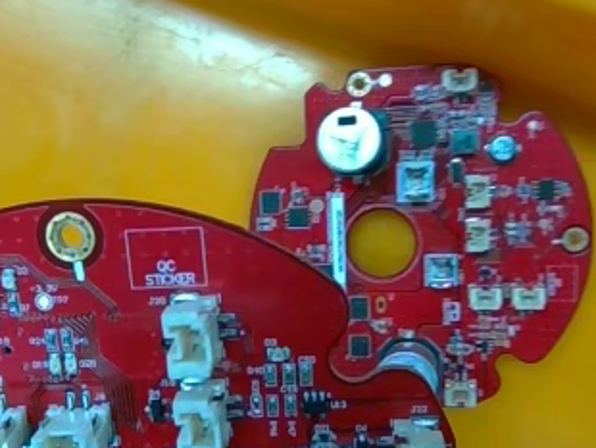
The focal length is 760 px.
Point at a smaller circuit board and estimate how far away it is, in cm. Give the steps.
Position in the image: (433, 231)
Edges: (348, 81), (508, 357)
Size in the image = √((508 - 348)² + (357 - 81)²) = 319 px
True size ≈ 8.5 cm
Depth = focal length × true size / size in the image = 760 × 8.5 / 319 = 20.3 cm
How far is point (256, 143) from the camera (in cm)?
21.0
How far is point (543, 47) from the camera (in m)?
0.167
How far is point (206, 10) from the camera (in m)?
0.204
